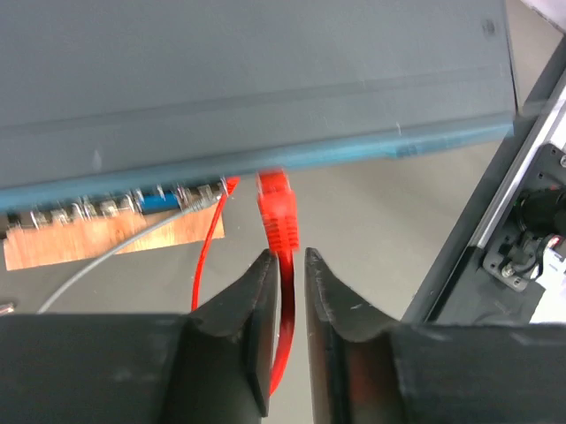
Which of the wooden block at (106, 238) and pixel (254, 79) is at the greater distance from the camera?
wooden block at (106, 238)
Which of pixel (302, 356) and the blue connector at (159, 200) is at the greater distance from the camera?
pixel (302, 356)
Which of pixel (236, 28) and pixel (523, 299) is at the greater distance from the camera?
pixel (523, 299)
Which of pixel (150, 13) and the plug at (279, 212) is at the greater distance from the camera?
plug at (279, 212)
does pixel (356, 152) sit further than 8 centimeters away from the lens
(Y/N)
Y.
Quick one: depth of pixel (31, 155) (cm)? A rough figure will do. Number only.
9
